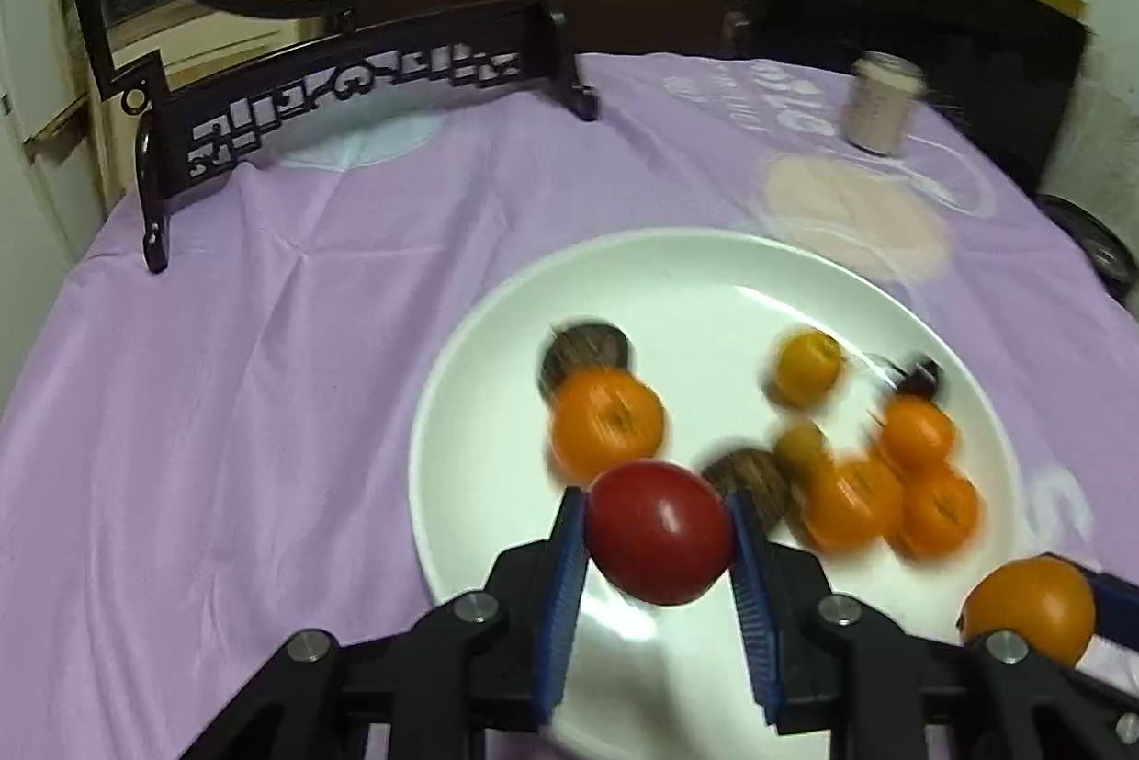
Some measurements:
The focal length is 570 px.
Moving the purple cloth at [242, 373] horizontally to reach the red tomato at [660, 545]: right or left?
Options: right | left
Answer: right
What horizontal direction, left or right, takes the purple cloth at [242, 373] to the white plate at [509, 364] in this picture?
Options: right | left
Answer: right
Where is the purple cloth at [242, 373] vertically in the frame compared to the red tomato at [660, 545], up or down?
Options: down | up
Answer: up
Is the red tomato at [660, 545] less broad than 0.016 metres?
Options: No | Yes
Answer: No
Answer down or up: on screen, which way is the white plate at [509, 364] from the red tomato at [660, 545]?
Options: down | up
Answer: up
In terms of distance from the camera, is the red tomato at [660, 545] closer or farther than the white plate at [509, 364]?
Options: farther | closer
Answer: closer
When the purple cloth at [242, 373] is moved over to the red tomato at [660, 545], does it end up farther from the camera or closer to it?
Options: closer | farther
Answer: closer
